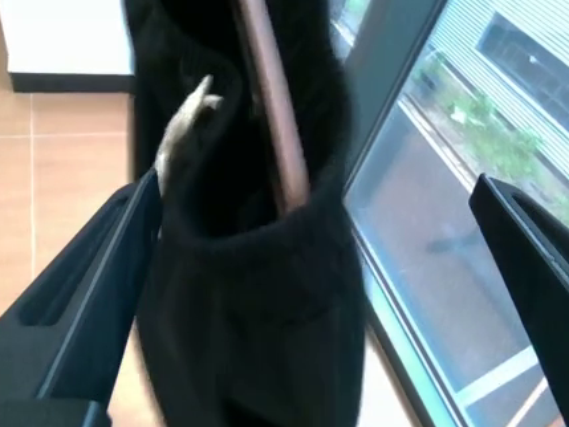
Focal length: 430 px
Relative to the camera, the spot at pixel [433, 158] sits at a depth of 119.0 cm.
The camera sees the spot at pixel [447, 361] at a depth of 121.2 cm.
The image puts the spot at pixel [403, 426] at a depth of 113.0 cm.
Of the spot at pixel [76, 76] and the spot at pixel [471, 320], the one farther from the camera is the spot at pixel [76, 76].
